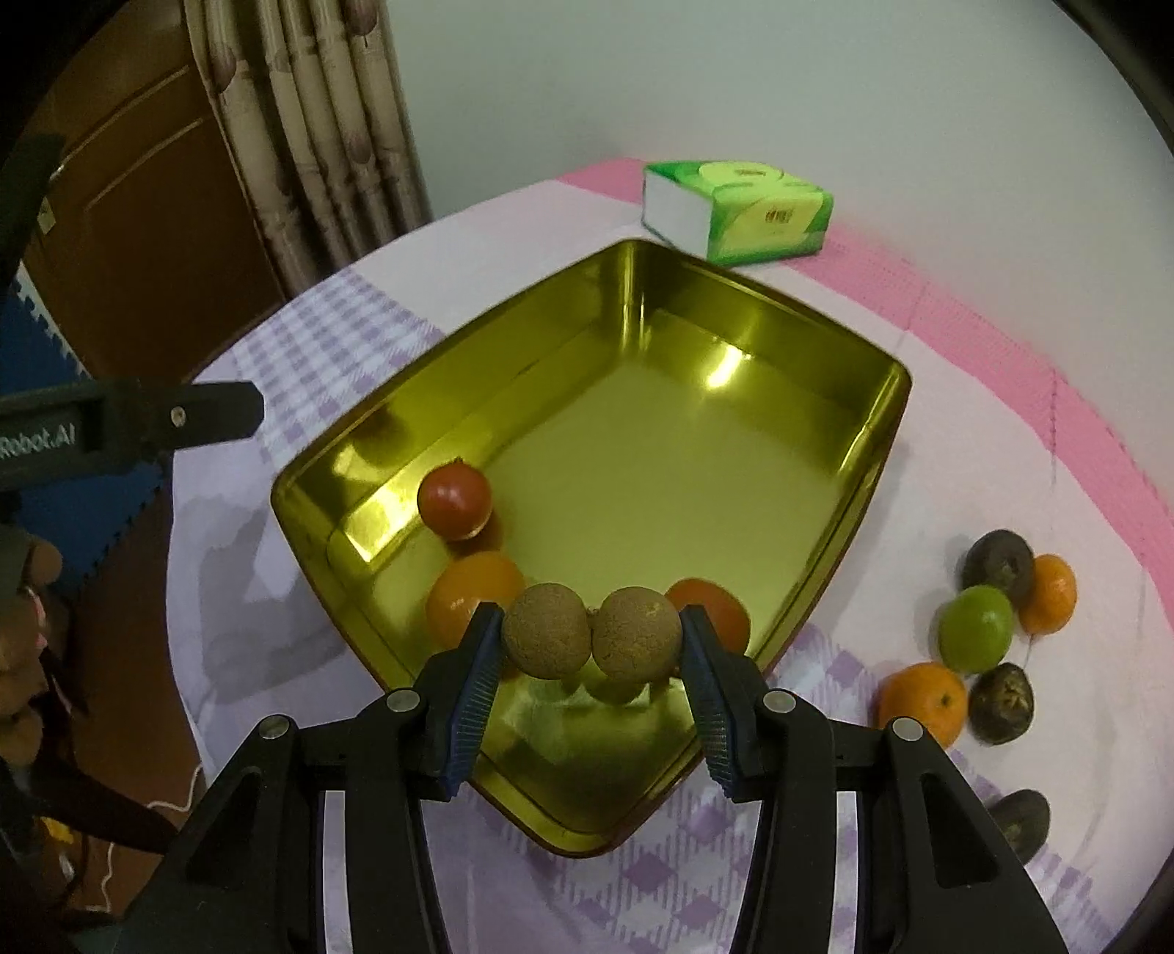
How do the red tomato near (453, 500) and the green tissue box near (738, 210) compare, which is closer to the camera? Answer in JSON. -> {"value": "red tomato"}
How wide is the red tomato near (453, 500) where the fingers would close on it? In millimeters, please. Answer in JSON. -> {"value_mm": 31}
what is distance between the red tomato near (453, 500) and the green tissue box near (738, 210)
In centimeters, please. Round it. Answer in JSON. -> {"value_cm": 27}
